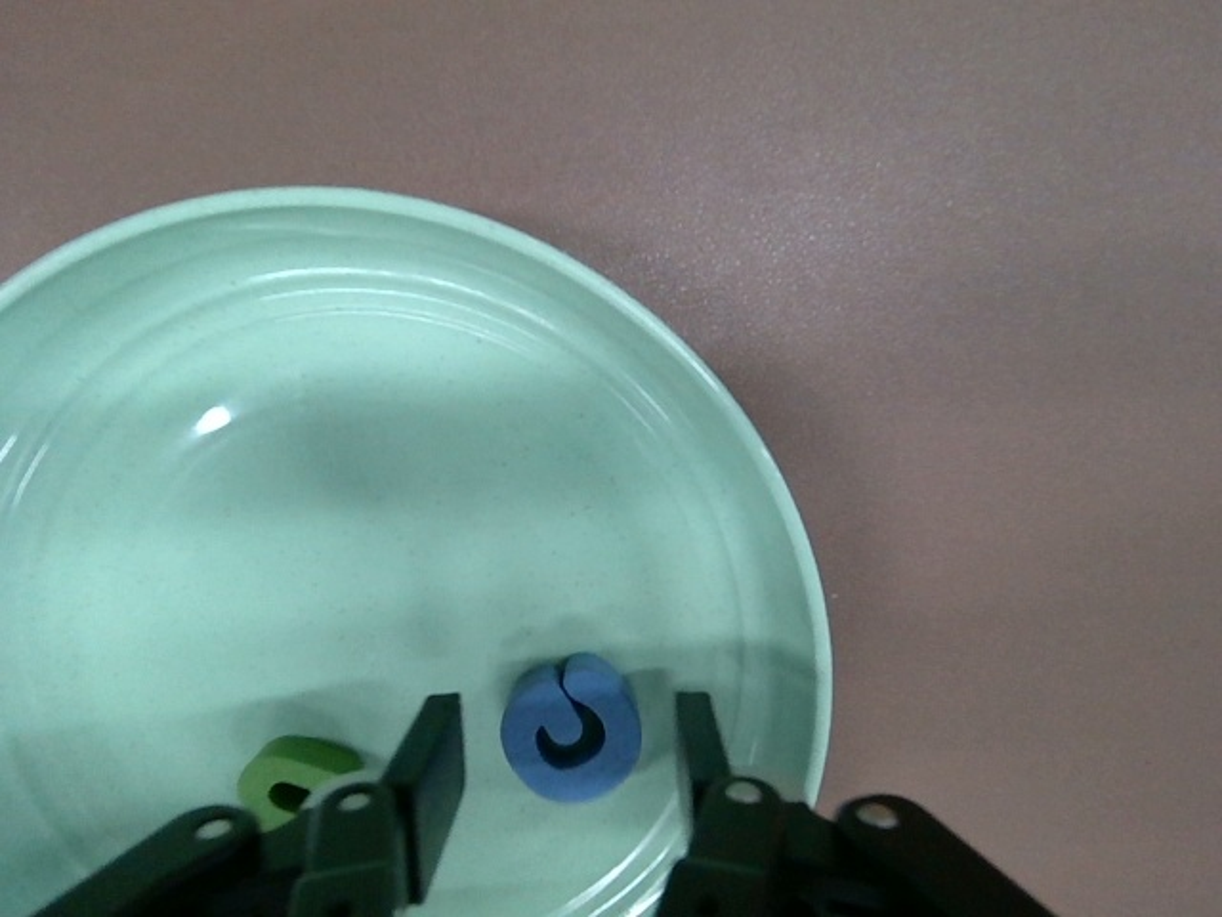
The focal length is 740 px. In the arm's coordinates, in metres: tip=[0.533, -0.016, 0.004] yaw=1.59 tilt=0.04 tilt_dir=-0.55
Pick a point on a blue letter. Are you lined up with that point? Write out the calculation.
Blue letter: pixel (568, 726)
Where the gripper would land: (566, 730)
Error right in the image: about 0.000 m
Error up in the image: about 0.002 m
Image right, in the arm's axes = (cos(yaw), sin(yaw)) = (cos(1.59), sin(1.59)) = (-0.019, 1.000)
Image up, in the arm's axes = (-sin(yaw), cos(yaw)) = (-1.000, -0.019)
Move = error right * image right + error up * image up = 0.000 * (-0.019, 1.000) + 0.002 * (-1.000, -0.019) = (-0.002, 0.000) m
Goal = tip + move = (0.533, -0.016) + (-0.002, 0.000) = (0.531, -0.016) m
Distance to move = sqrt((-0.002)^2 + 0.000^2) = 0.002 m
Lined up (within 0.02 m)? 0.002 < 0.02, so yes
